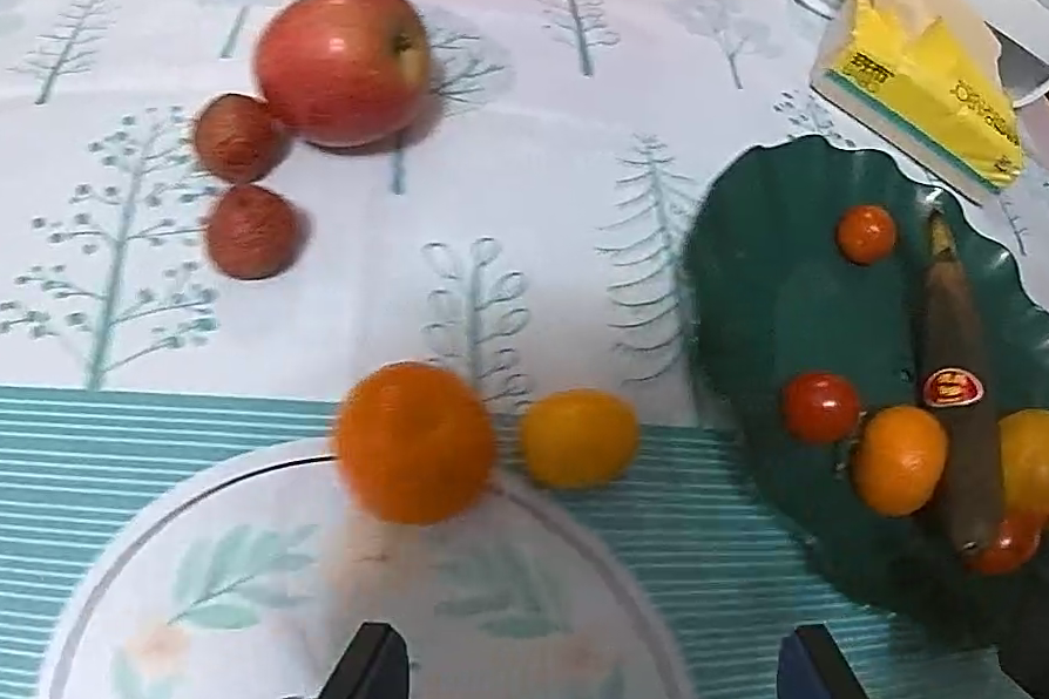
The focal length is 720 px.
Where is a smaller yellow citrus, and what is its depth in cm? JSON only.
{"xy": [577, 436], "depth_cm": 20.9}
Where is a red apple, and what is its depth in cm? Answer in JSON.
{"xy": [343, 66], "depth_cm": 20.3}
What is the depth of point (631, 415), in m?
0.218
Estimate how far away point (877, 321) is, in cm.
30.3
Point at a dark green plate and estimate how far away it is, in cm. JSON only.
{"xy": [779, 298], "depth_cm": 28.8}
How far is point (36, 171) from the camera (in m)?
0.202
